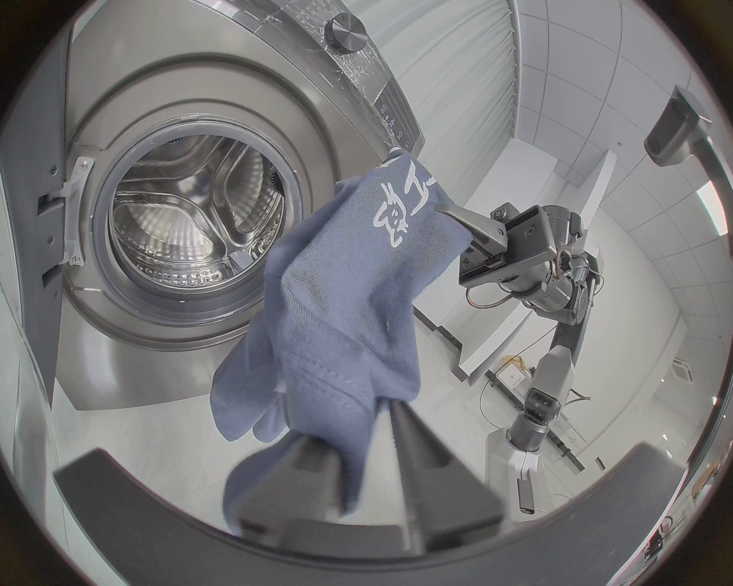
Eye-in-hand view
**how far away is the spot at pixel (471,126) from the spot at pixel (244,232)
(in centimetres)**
187.1 centimetres

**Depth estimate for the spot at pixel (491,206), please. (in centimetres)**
208.3 centimetres

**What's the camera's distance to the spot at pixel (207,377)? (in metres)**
0.378 metres

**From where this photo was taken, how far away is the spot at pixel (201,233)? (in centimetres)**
43.5 centimetres

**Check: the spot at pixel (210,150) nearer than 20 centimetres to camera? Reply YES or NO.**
NO

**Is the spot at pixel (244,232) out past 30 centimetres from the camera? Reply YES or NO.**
YES

